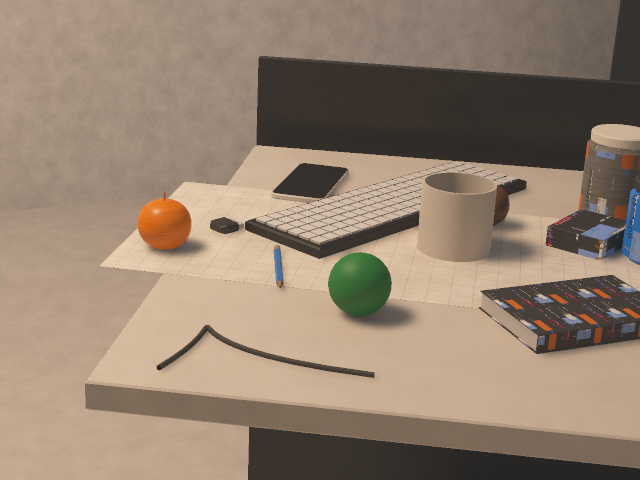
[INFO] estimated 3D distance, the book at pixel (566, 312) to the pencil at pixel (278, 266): 1.1 ft
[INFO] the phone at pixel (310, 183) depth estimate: 5.1 ft
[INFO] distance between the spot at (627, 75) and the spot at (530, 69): 1.5 ft
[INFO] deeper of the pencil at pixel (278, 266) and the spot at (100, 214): the spot at (100, 214)
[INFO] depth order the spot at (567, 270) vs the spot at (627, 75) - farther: the spot at (627, 75)
